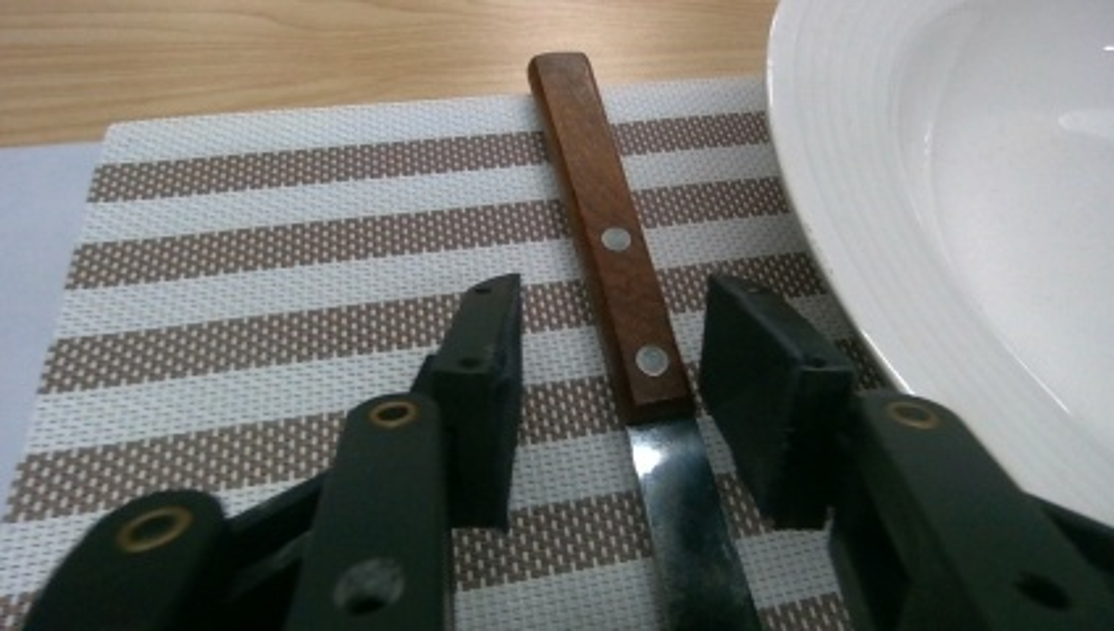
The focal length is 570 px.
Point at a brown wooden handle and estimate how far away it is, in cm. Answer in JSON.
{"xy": [639, 345], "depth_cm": 10.6}
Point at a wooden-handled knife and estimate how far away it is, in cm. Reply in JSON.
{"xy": [710, 603], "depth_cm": 9.1}
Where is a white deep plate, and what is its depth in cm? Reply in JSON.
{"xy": [941, 98], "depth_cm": 13.4}
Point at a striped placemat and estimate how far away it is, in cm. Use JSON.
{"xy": [295, 230], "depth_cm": 12.5}
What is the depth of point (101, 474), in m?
0.098
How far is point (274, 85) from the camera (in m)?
0.178
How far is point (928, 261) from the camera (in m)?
0.096
